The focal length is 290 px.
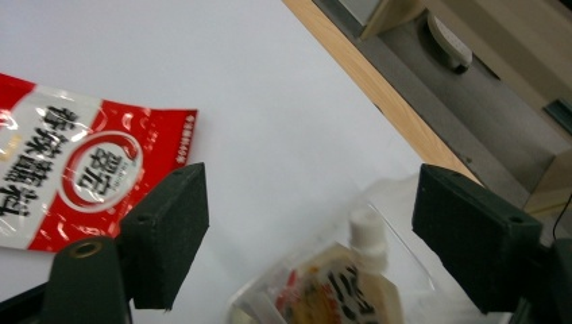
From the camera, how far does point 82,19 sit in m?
0.344

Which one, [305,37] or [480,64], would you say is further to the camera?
[480,64]

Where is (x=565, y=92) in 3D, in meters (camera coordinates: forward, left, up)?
(1.040, -1.001, 0.247)

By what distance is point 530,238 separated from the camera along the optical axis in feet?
0.208

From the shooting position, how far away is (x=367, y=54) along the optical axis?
150.3 centimetres

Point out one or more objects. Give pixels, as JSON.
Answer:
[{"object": "pouch", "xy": [337, 284]}]

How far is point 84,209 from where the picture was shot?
0.247 metres

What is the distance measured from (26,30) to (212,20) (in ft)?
0.683

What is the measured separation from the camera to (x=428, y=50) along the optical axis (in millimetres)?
1689

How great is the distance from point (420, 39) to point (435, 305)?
1.777 metres

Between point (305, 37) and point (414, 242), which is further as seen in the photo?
point (305, 37)

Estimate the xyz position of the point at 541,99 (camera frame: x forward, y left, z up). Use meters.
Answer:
(1.100, -0.969, 0.236)

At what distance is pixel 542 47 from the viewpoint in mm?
1032

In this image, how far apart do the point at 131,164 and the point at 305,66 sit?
0.267 meters

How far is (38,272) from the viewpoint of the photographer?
0.734 feet

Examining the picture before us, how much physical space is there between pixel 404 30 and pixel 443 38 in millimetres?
222

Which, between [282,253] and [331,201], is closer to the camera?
[282,253]

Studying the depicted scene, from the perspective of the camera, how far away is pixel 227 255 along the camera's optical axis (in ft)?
0.895
